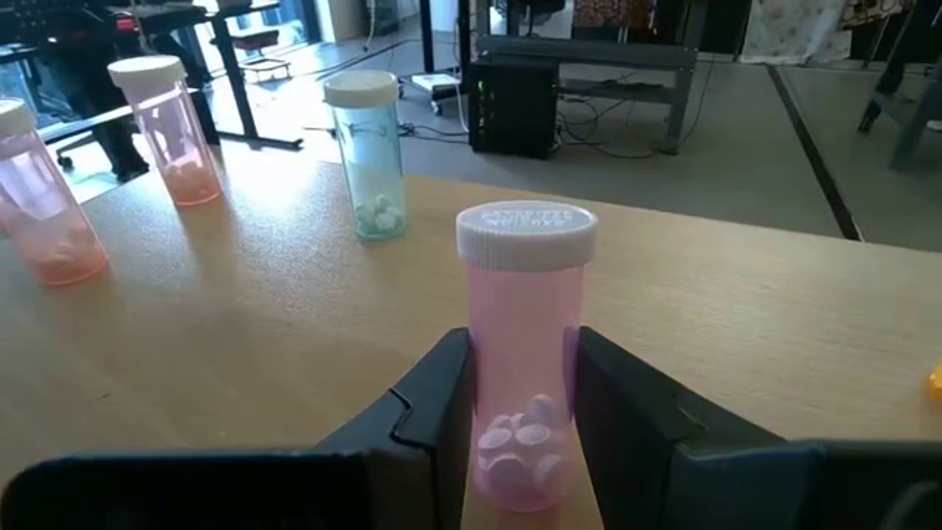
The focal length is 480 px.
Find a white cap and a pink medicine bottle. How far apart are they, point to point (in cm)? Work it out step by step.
White cap: pixel (521, 236), depth: about 8.2 cm
Pink medicine bottle: pixel (149, 75), depth: about 19.4 cm
Gap across the image: about 16.1 cm
Depth gap = 19.4 - 8.2 = 11.2 cm
Distance = sqrt(gap across the image^2 + depth gap^2) = sqrt(16.1^2 + 11.2^2) = 19.6 cm
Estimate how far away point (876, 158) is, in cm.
269.2
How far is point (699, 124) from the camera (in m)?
3.156
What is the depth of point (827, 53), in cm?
409.6
